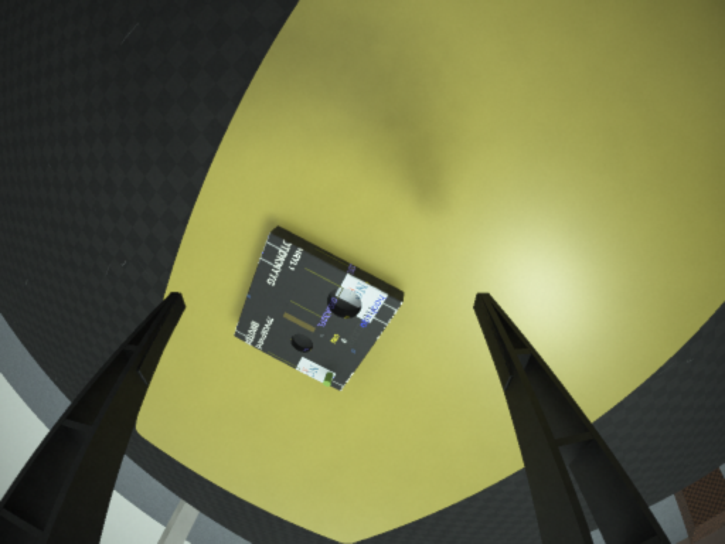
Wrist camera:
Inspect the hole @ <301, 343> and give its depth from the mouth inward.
4 millimeters

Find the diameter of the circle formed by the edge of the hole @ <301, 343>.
12 millimeters

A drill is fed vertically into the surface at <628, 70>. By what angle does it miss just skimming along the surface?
90°

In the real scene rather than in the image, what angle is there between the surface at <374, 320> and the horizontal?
0°

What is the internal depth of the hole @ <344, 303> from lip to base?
7 millimeters

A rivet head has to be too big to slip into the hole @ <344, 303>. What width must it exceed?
16 millimeters

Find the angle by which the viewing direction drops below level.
61°

